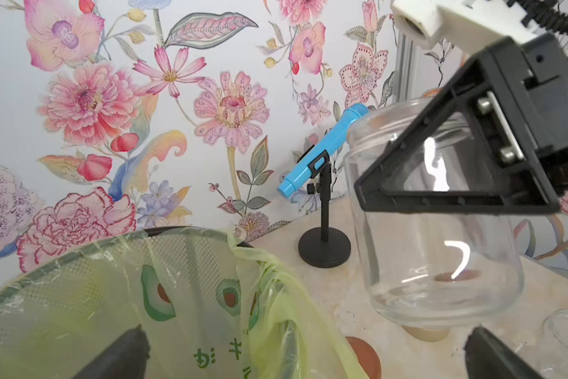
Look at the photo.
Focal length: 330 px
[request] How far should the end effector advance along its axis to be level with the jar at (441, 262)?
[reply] 5.2 cm
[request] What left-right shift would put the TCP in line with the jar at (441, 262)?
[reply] right by 6.2 cm
